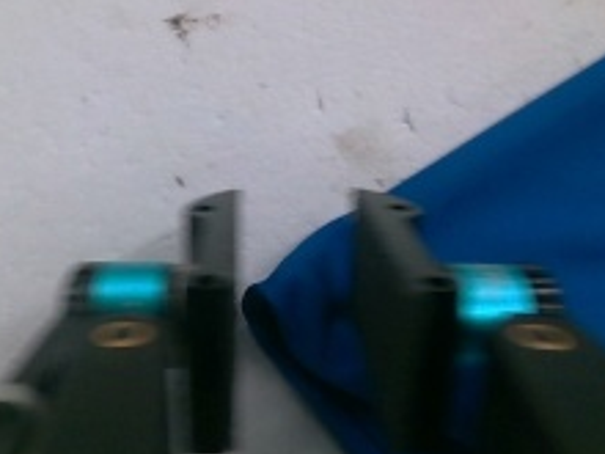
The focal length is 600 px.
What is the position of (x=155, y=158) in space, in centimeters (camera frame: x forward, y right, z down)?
(12.4, -3.1, -1.4)

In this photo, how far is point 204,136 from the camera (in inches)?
5.07

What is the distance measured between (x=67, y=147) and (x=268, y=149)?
0.04 metres

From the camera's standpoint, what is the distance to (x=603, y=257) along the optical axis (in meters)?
0.12

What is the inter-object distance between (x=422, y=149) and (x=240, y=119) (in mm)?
41

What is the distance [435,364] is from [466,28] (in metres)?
0.11

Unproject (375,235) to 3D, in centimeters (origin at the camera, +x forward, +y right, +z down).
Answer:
(9.0, 1.0, 0.1)

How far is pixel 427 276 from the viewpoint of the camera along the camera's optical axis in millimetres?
78

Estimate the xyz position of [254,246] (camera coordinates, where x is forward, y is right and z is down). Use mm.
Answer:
(113, -9, 4)

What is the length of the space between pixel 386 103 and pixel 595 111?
0.05 meters

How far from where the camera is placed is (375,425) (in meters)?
0.09

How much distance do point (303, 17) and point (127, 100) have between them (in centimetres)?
5.1

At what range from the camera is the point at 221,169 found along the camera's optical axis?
0.13m

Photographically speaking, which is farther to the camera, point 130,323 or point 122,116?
point 122,116

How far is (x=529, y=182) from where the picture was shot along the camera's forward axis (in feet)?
0.42

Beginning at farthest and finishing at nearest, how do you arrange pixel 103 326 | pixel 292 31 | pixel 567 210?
1. pixel 292 31
2. pixel 567 210
3. pixel 103 326

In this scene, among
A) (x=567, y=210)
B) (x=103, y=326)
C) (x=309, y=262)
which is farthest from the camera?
(x=567, y=210)

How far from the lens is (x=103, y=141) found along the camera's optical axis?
12.3cm

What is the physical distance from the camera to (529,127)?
0.14 metres

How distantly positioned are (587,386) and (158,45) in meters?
0.11

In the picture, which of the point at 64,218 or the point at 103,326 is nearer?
the point at 103,326

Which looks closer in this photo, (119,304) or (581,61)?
(119,304)

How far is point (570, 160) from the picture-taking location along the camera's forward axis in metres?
0.13
